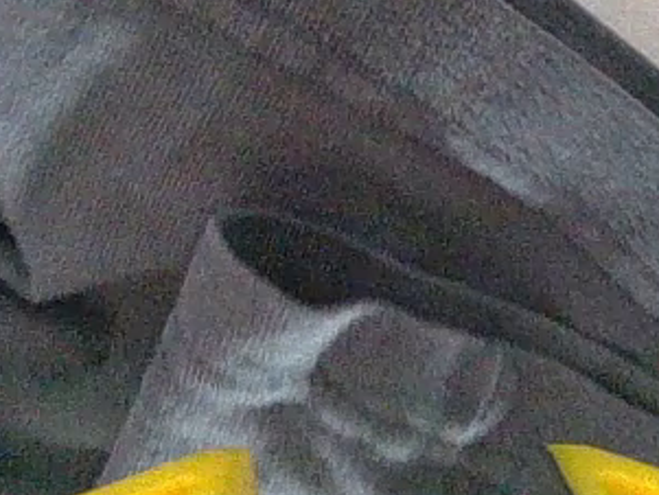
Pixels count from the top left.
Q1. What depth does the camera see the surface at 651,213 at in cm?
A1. 11.3 centimetres

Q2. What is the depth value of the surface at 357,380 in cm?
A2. 12.6 centimetres

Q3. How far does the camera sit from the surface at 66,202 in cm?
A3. 13.3 centimetres

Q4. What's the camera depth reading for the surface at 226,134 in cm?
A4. 12.4 centimetres

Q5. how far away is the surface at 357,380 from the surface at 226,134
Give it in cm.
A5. 4.0 centimetres

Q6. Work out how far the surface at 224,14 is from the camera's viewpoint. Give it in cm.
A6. 11.4 centimetres

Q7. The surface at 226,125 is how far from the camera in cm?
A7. 12.3 centimetres

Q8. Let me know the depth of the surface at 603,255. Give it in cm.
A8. 11.7 centimetres

